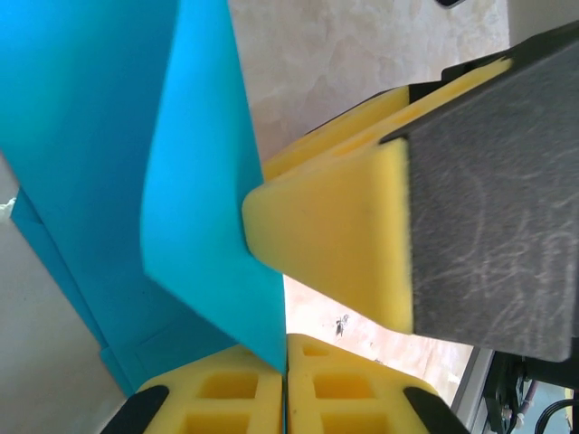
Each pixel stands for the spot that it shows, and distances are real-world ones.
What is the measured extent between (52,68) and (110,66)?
1.3 cm

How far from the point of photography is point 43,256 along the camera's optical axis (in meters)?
0.078

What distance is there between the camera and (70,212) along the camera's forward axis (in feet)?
0.265

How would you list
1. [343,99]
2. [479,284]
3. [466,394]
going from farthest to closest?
[466,394]
[343,99]
[479,284]

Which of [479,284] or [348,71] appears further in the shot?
[348,71]

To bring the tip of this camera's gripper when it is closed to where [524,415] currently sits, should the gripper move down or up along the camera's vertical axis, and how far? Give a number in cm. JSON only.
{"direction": "down", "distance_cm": 17.6}

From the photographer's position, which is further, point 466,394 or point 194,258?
point 466,394

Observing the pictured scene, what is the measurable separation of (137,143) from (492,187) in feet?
0.256

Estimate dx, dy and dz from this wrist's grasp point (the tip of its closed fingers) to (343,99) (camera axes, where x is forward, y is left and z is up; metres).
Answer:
(0.070, -0.027, 0.090)

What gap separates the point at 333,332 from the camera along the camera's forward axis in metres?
0.155

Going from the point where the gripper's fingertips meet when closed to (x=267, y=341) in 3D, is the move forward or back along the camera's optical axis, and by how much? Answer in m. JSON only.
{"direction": "back", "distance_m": 0.020}

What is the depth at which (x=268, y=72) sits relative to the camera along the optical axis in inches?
5.06

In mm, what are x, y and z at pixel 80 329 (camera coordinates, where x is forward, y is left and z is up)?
(83, 48, -26)

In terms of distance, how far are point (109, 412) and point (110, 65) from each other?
8.5cm

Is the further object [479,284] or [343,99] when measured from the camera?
[343,99]

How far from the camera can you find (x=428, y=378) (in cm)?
22.9

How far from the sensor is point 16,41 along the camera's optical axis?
0.243ft

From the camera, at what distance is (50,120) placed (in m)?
0.078

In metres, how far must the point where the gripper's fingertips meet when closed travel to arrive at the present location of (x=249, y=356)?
0.021

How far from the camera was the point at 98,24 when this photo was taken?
84 millimetres

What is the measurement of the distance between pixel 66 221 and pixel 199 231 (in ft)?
0.127

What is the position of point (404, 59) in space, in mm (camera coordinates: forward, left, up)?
(211, -72, 96)

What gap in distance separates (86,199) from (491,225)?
83mm

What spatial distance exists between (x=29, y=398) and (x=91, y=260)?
1.23 inches

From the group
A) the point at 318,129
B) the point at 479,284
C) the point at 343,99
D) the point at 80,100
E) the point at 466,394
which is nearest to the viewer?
the point at 479,284

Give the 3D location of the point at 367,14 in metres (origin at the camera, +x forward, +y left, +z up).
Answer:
(0.180, -0.043, 0.105)

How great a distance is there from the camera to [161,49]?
0.303 ft
